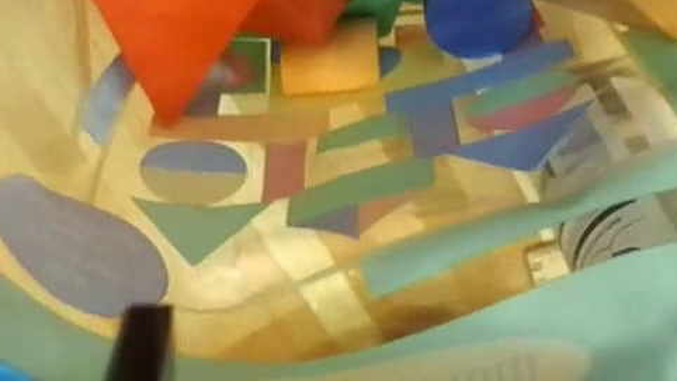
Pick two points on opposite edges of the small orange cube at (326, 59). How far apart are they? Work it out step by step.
Actual size ≈ 3.8 cm
Endpoints: (279, 64), (378, 55)
Apparent size = sqrt((378 - 279)^2 + (64 - 55)^2) = 99 px
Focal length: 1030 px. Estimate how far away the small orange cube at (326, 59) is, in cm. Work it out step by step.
Distance from the camera = focal length * actual size / apparent size = 1030 * 3.8 / 99 = 39.5 cm
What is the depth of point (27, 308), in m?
0.263
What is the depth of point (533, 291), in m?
0.270
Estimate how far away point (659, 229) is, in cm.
26.8
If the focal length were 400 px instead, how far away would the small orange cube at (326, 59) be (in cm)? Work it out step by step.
Distance from the camera = focal length * actual size / apparent size = 400 * 3.8 / 99 = 15.4 cm
